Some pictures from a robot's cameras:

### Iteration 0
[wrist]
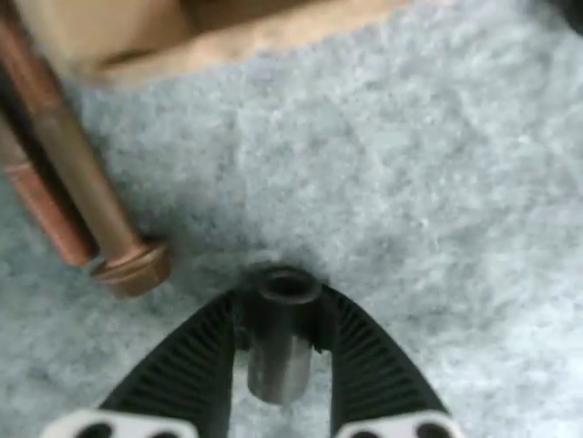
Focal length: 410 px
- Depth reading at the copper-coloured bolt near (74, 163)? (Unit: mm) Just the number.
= 97
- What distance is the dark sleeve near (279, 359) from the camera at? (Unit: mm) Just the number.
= 108

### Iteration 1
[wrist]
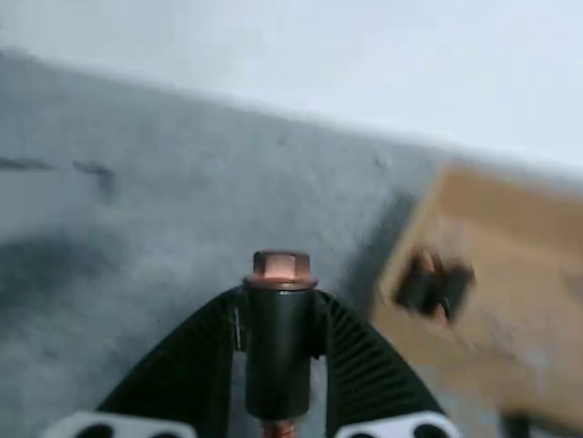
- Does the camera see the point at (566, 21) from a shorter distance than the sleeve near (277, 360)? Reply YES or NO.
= NO

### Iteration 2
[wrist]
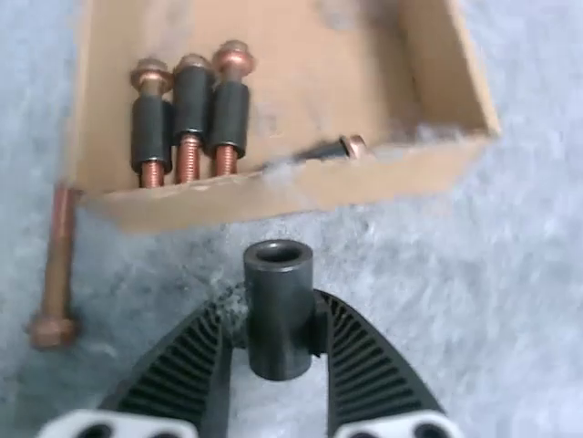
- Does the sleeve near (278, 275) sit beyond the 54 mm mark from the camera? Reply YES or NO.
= YES
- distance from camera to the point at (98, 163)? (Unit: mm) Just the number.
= 165
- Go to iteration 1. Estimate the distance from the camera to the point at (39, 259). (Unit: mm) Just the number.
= 265
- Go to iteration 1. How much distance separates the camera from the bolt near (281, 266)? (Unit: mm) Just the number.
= 117

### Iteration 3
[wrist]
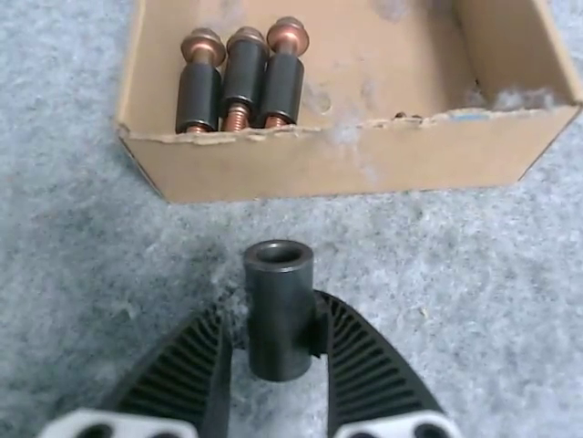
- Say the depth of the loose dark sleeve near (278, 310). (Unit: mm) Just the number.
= 104
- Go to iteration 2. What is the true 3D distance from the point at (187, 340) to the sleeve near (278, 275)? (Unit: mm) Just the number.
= 27
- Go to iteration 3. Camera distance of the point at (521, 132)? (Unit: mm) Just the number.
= 146
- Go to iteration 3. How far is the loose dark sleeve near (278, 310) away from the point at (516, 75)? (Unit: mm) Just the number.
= 145
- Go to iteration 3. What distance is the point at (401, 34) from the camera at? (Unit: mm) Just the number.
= 227
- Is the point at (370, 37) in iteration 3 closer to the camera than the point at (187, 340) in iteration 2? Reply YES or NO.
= NO
